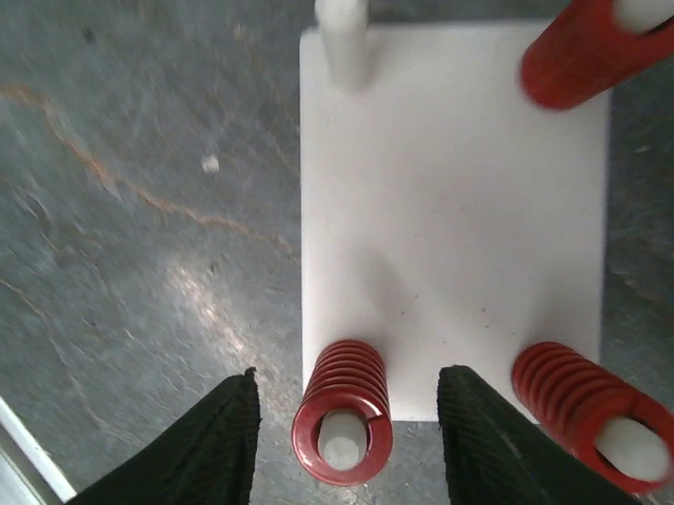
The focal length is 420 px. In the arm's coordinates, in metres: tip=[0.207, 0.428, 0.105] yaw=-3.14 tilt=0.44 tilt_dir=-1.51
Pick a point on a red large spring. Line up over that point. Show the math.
Red large spring: at (342, 421)
Going straight down, the gripper lands at: (338, 331)
Offset right in the picture ~ 0.002 m
Offset up in the picture ~ -0.015 m
Picture right, in the arm's axes = (cos(yaw), sin(yaw)) = (cos(-3.14), sin(-3.14)) = (-1.000, -0.002)
Picture up, in the arm's axes = (-sin(yaw), cos(yaw)) = (0.002, -1.000)
Move = offset right * picture right + offset up * picture up = 0.002 * (-1.000, -0.002) + (-0.015) * (0.002, -1.000) = (-0.002, 0.015) m
New position = tip + move = (0.207, 0.428) + (-0.002, 0.015) = (0.205, 0.443) m
Length of the move = sqrt((-0.002)**2 + 0.015**2) = 0.015 m
Lined up before the move (within 0.02 m)? 0.015 < 0.02, so yes
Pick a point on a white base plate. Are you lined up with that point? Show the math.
White base plate: at (453, 210)
Going straight down, the gripper lands at: (338, 331)
Offset right in the picture ~ 0.046 m
Offset up in the picture ~ 0.049 m
Picture right, in the arm's axes = (cos(yaw), sin(yaw)) = (cos(-3.14), sin(-3.14)) = (-1.000, -0.002)
Picture up, in the arm's axes = (-sin(yaw), cos(yaw)) = (0.002, -1.000)
Move = offset right * picture right + offset up * picture up = 0.046 * (-1.000, -0.002) + 0.049 * (0.002, -1.000) = (-0.046, -0.049) m
New position = tip + move = (0.207, 0.428) + (-0.046, -0.049) = (0.161, 0.379) m
Length of the move = sqrt((-0.046)**2 + (-0.049)**2) = 0.067 m
Lined up (within 0.02 m)? 0.067 >= 0.02, so no
